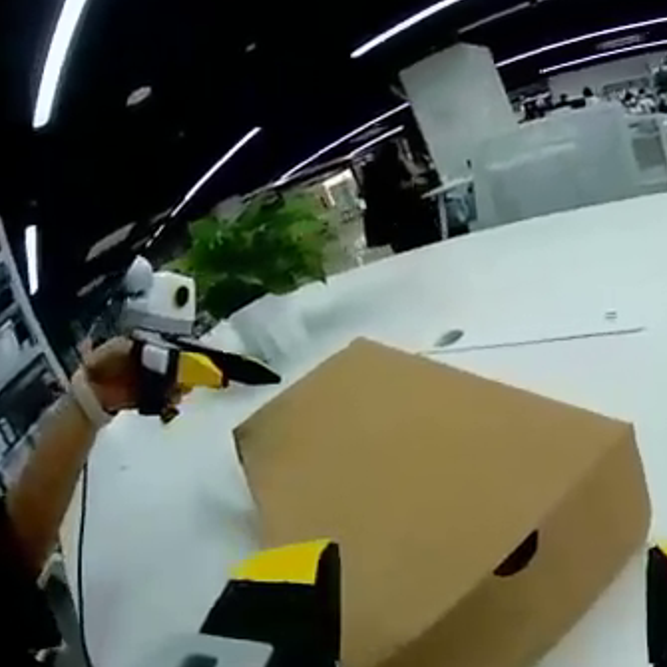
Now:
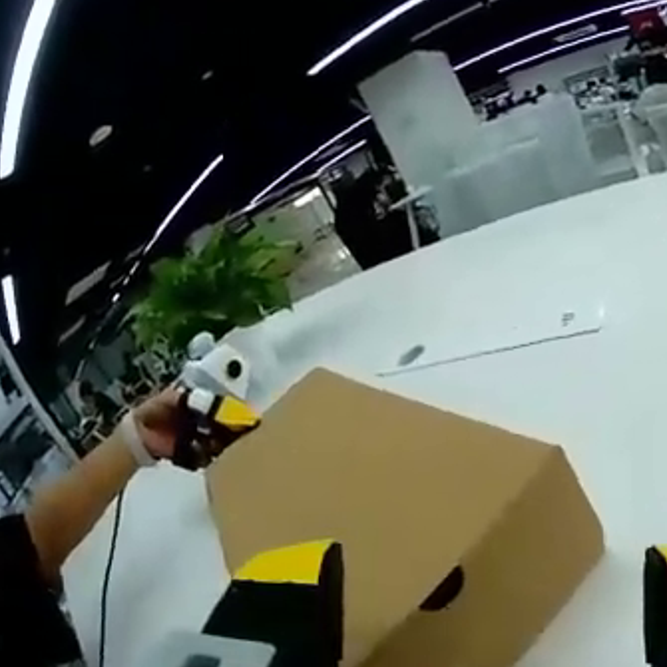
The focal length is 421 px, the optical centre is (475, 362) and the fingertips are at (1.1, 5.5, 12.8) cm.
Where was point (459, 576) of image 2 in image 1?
[534, 540]
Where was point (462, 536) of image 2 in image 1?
[534, 504]
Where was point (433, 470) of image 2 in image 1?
[501, 441]
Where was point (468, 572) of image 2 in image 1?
[541, 537]
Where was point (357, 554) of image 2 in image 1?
[402, 532]
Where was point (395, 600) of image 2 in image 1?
[458, 571]
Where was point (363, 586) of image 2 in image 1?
[406, 564]
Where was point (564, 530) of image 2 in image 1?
[623, 506]
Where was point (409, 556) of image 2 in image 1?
[479, 521]
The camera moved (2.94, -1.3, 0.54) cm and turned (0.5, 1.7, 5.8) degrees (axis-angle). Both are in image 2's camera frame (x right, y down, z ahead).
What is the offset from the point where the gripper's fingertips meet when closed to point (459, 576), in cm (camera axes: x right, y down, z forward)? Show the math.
Match in image 1: (534, 540)
Lens distortion: too large to triangulate
Estimated depth ≈ 13.9 cm
Right of the camera ≈ -0.6 cm
Down from the camera ≈ 7.7 cm
Offset = (right, down, depth) - fingertips = (-0.6, 7.7, 13.9) - (1.1, 5.5, 12.8) = (-1.7, 2.2, 1.1) cm
Would the fingertips close on that exact spot? no
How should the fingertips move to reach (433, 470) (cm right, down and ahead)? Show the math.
Match in image 1: (501, 441)
Lens distortion: small
Without the rotation = (501, 441) rotated by (-0.5, -1.7, -5.8) degrees = (497, 442)
Shift in x = 497 - 433 = 64 px
Pixels from centre = 497 - 475 = 22 px
Depth = (focal length · move right - pixels from centre · move ahead) / shift = (421 · 2.94 - 22 · 0.54) / 64 = (1237.74 - 11.88) / 64 = 1225.86 / 64 = 19.2 cm
Right of the camera ≈ -2.0 cm
Down from the camera ≈ 5.1 cm
Offset = (right, down, depth) - fingertips = (-2.0, 5.1, 19.2) - (1.1, 5.5, 12.8) = (-3.1, -0.4, 6.4) cm
Would the fingertips close on that exact spot? no
